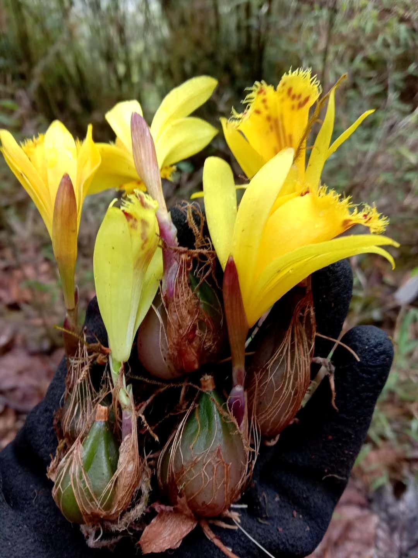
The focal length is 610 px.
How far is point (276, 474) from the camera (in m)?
0.21
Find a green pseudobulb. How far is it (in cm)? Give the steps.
Location: (94, 472)
Edges: (68, 520), (110, 424)
Span in the image = √((110 − 68)² + (520 − 424)²) = 105 px
Actual span ≈ 2.8 cm
Distance from the camera = focal length × actual span ÷ span in the image = 610 × 2.8 ÷ 105 = 16.3 cm
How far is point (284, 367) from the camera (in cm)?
17.7
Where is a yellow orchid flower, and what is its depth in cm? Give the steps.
Location: (126, 271)
Edges: (125, 401), (136, 190)
Span in the image = √((136 − 125)² + (401 − 190)²) = 211 px
Actual span ≈ 5.7 cm
Distance from the camera = focal length × actual span ÷ span in the image = 610 × 5.7 ÷ 211 = 16.5 cm
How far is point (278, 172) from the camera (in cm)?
15.2
